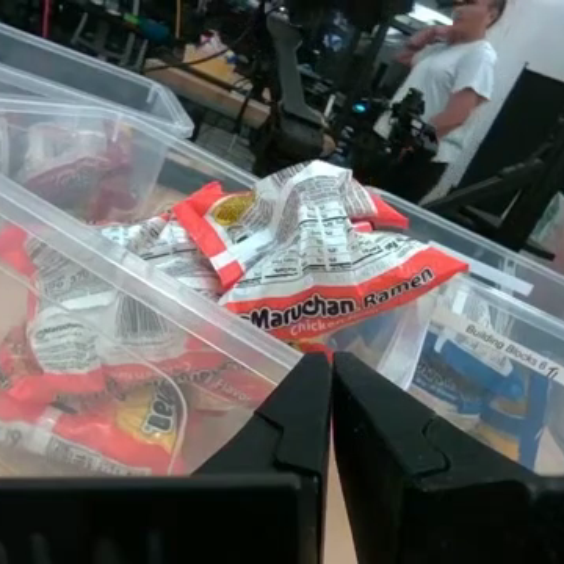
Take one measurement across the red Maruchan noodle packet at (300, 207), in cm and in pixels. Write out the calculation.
True span: about 9.2 cm
Edges: (198, 243), (364, 186)
Apparent span = sqrt((364 - 198)^2 + (243 - 186)^2) = 176 px
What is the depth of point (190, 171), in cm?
36.3
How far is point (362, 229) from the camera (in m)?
0.27
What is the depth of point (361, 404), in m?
0.08
